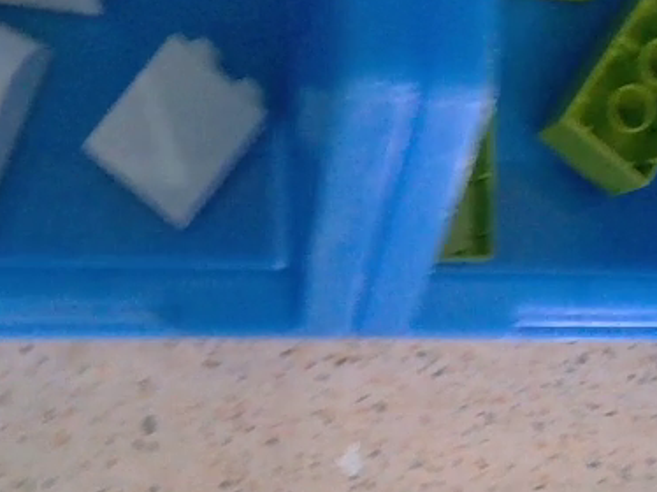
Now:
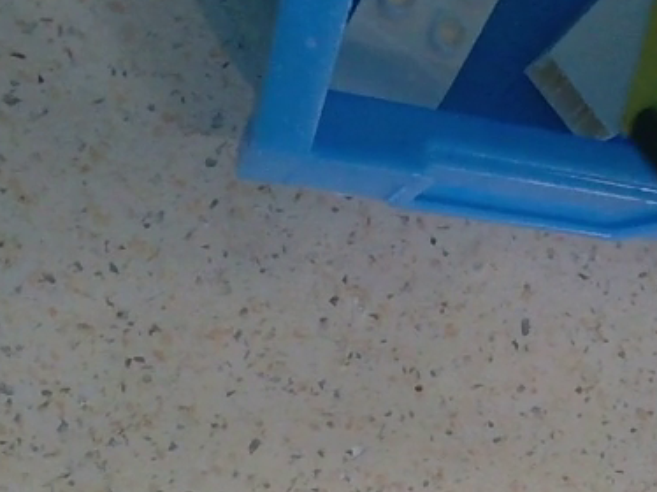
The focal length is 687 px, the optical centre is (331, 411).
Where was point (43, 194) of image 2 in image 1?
out of view
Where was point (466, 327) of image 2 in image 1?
[78, 433]
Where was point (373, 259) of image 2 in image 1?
out of view
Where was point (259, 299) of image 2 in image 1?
out of view
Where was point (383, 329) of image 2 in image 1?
out of view
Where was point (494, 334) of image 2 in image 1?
[112, 437]
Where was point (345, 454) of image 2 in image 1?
out of view
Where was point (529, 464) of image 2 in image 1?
out of view
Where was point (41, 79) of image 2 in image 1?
out of view
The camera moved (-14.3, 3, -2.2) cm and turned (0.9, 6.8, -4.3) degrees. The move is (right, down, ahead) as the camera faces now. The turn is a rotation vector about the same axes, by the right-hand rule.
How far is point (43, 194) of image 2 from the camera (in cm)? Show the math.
Same point in image 1: out of view, so can't triangulate
Depth ≈ 18.2 cm
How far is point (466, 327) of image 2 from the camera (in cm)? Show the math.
Same point in image 1: (78, 433)
Lens distortion: small
With the camera's turn undone = (78, 433) rotated by (-0.9, -6.8, 4.3) degrees = (-21, 422)
Parallax in x = -21 − 466 = -487 px
Pixels from centre = -21 − 331 = -352 px
Depth = (focal length × move right − pixels from centre × move ahead) / parallax = (687 × (-14.3) − (-352) × (-2.2)) / (-487) = (-9824.1 − 774.4) / (-487) = -10598.5 / (-487) = 21.8 cm
